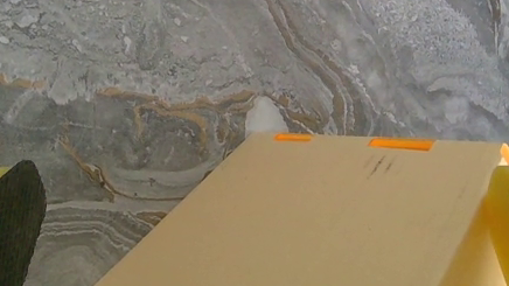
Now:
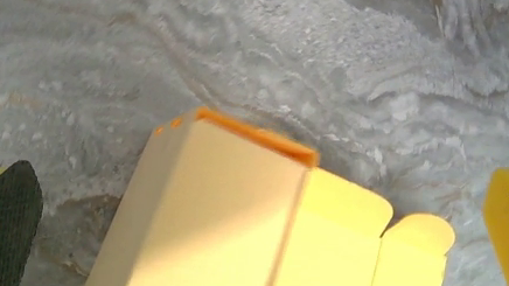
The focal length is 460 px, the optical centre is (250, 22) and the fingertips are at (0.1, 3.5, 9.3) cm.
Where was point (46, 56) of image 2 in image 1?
out of view
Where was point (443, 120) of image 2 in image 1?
[485, 137]
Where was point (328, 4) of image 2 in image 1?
out of view
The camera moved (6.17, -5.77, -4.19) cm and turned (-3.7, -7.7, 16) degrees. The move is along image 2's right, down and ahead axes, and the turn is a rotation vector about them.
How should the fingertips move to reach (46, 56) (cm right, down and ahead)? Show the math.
In image 1: out of view, so can't triangulate
Estimated depth: about 21.4 cm
Right of the camera = (x - centre x) * depth / focal length = (46 - 250) * 21.4 / 460 = -9.5 cm
Down from the camera = (y - centre y) * depth / focal length = (56 - 22) * 21.4 / 460 = 1.6 cm
Offset = (right, down, depth) - fingertips = (-9.5, 1.6, 21.4) - (0.1, 3.5, 9.3) = (-9.6, -1.9, 12.1) cm
Is that point where the fingertips would close? no
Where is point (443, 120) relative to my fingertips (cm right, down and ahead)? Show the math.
In image 1: (485, 137)
Lens distortion: small
With the camera's turn undone = (485, 137) rotated by (3.7, 7.7, -16) degrees = (587, 32)
Parallax in x = 587 - 443 = 144 px
Pixels from centre = 587 - 250 = 337 px
Depth = (focal length * move right - pixels from centre * move ahead) / parallax = (460 * 6.17 - 337 * (-4.19)) / 144 = (2838.2 - (-1412.03)) / 144 = 4250.23 / 144 = 29.5 cm
Right of the camera = (x - centre x) * depth / focal length = (443 - 250) * 29.5 / 460 = 12.4 cm
Down from the camera = (y - centre y) * depth / focal length = (120 - 22) * 29.5 / 460 = 6.3 cm
Offset = (right, down, depth) - fingertips = (12.4, 6.3, 29.5) - (0.1, 3.5, 9.3) = (12.3, 2.8, 20.2) cm
Is that point where the fingertips would close? no
